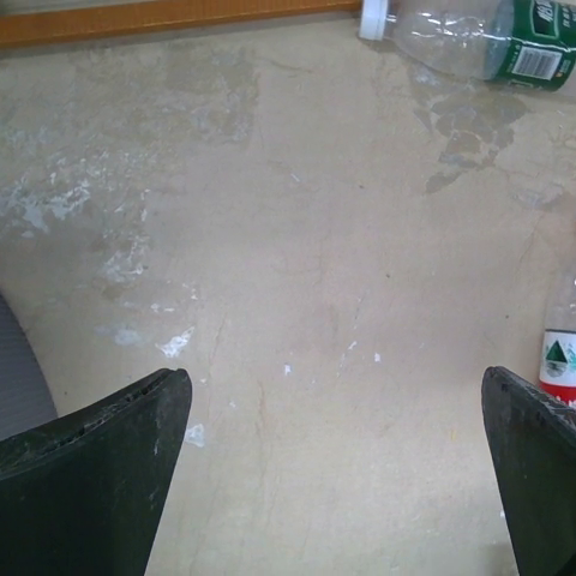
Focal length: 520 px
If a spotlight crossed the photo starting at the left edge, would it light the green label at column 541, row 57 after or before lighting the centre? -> after
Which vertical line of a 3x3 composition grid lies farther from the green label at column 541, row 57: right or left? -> left
